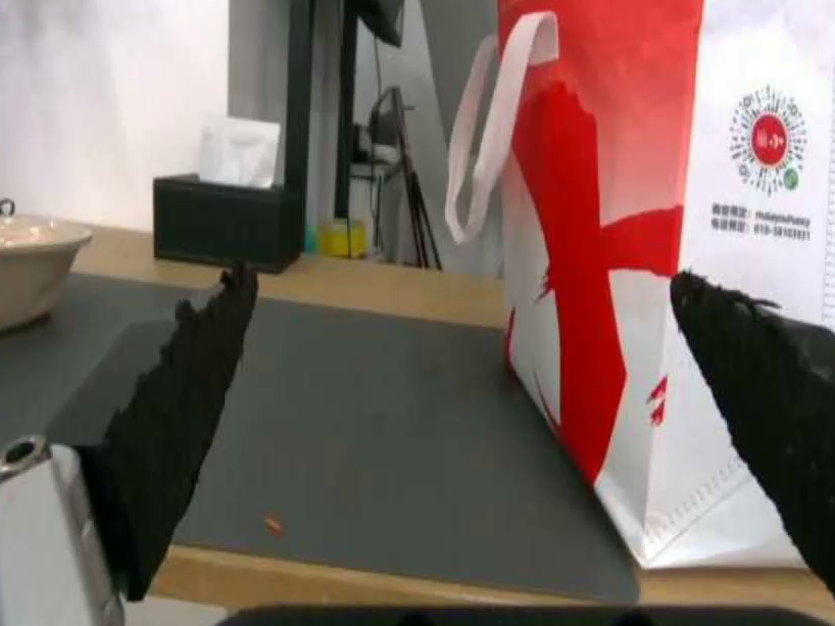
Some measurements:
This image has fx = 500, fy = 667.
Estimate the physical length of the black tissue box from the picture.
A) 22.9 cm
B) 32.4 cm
A) 22.9 cm
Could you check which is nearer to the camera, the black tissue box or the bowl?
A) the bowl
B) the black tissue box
A) the bowl
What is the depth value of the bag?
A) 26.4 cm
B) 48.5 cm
A) 26.4 cm
